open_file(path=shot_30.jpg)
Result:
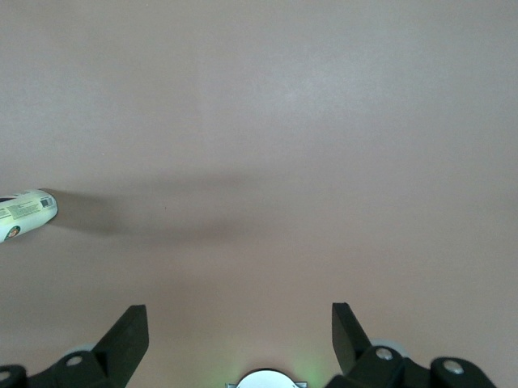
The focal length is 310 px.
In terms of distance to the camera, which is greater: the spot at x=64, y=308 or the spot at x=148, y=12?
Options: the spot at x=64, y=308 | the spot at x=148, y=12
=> the spot at x=64, y=308
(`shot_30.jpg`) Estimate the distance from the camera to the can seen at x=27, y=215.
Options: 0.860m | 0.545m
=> 0.545m
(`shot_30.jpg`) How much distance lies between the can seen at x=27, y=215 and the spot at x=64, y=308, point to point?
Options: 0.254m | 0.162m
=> 0.254m
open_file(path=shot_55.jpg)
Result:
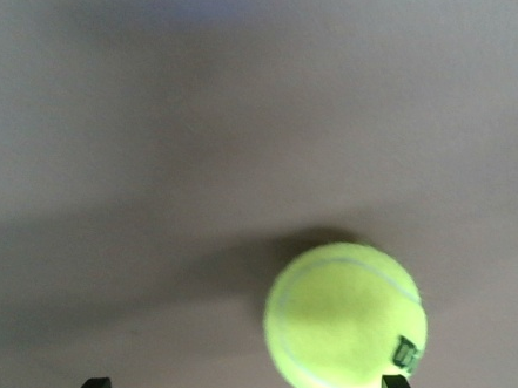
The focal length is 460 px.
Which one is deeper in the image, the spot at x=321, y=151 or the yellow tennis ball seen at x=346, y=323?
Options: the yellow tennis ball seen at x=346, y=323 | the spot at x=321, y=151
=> the spot at x=321, y=151
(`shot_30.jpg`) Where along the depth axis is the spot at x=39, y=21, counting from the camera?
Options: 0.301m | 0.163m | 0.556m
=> 0.556m
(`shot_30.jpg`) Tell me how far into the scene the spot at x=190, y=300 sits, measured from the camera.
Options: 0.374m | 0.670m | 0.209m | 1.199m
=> 0.670m
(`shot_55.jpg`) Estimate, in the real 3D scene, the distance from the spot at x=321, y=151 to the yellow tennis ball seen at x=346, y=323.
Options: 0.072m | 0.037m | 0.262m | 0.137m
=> 0.072m
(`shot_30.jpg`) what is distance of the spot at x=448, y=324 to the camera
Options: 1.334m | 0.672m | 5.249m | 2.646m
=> 0.672m
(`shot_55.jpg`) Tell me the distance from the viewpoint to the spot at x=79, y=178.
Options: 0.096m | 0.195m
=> 0.195m
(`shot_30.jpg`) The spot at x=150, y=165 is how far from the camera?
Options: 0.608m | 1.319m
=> 0.608m
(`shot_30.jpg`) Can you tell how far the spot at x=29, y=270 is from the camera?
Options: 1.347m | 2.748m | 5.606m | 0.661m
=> 0.661m
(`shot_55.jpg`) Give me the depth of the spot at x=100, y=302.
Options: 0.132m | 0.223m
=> 0.223m
